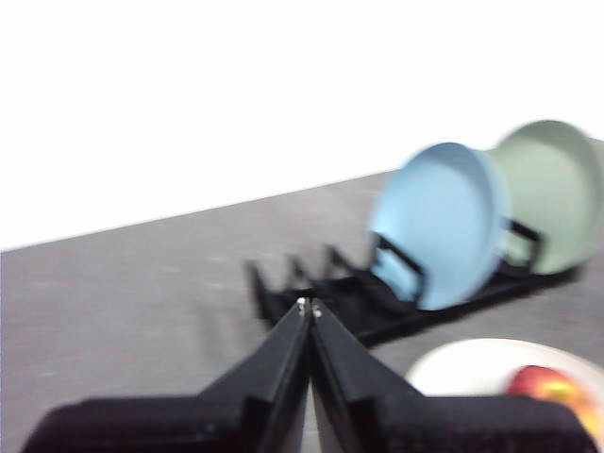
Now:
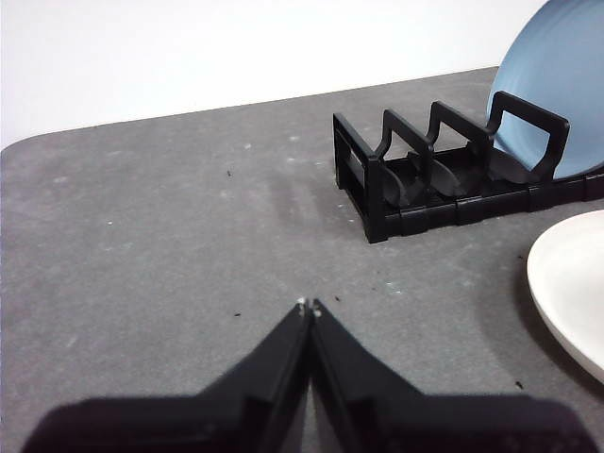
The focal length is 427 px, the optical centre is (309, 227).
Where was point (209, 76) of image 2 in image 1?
[130, 196]
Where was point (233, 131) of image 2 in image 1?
[156, 253]
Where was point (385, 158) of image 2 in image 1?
[294, 280]
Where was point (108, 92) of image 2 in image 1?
[28, 218]
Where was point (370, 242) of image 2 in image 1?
hidden
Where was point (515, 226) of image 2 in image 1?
[395, 352]
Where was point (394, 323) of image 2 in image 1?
out of view
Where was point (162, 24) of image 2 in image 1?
[83, 155]
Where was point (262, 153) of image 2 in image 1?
[185, 279]
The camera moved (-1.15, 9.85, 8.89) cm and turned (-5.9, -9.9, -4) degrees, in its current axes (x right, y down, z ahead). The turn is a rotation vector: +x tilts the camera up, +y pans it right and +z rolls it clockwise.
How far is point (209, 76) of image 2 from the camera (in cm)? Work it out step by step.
Match in image 1: (130, 196)
Lens distortion: small
With the camera's turn undone = (130, 196) rotated by (5.9, 9.9, 4) degrees = (214, 145)
Parallax in y = 145 − 76 = 69 px
Pixels from centre = 145 − 227 = -82 px
Depth = (focal length × move down − pixels from centre × move ahead) / parallax = (427 × 9.85 − (-82) × 8.89) / 69 = (4205.95 − (-728.98)) / 69 = 4934.93 / 69 = 71.5 cm
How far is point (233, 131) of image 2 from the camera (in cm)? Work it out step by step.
Match in image 1: (156, 253)
Lens distortion: small
With the camera's turn undone = (156, 253) rotated by (5.9, 9.9, 4) degrees = (235, 201)
Parallax in y = 201 − 131 = 70 px
Pixels from centre = 201 − 227 = -26 px
Depth = (focal length × move down − pixels from centre × move ahead) / parallax = (427 × 9.85 − (-26) × 8.89) / 70 = (4205.95 − (-231.14)) / 70 = 4437.09 / 70 = 63.4 cm
